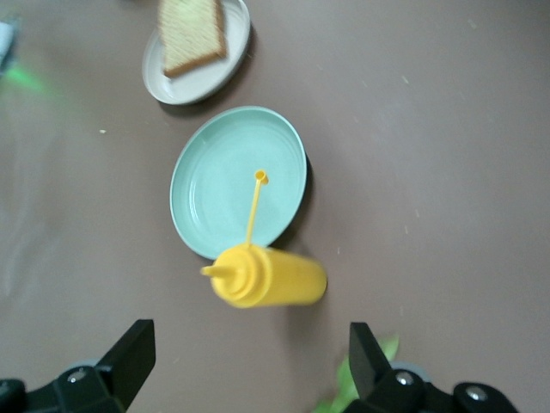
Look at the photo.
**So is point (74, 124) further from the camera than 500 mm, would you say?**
yep

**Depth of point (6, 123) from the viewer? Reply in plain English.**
769 mm or so.

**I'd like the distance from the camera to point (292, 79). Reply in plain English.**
Its depth is about 445 mm.

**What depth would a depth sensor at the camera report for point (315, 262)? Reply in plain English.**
About 362 mm from the camera.

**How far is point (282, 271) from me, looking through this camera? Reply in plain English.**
Close to 260 mm.

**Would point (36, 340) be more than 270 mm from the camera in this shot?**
yep

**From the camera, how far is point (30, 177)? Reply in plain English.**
Close to 669 mm.

